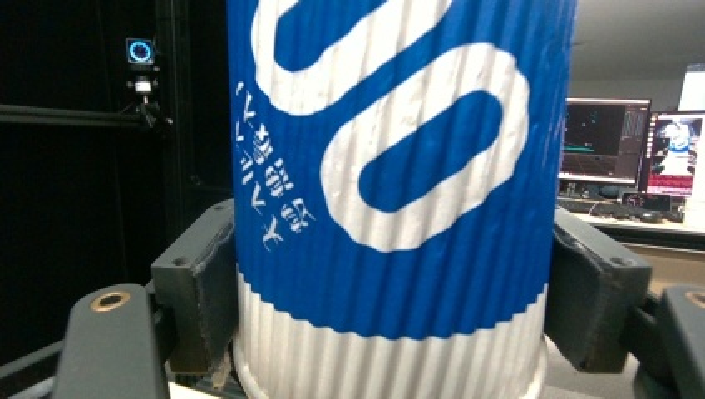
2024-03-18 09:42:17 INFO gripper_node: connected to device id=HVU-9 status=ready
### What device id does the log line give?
The device id in the log line is HVU-9.

### Which of the two, the surface at (366, 228) or the surface at (604, 39), is further from the camera?
The surface at (604, 39).

### How far back from the lens is the surface at (147, 240)?
120.7 centimetres.

### Distance of the surface at (388, 127) from the lens?
5.3 centimetres.

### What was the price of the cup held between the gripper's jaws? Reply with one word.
Unknown

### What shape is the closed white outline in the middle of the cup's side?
It is a slanted, elongated oval with rounded ends.

### From where the camera is, is the surface at (32, 110) the more distant one compared to the cup at (399, 167)? Reply YES or NO.
YES.

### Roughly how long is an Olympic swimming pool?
50 metres

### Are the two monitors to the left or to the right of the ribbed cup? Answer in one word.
Right

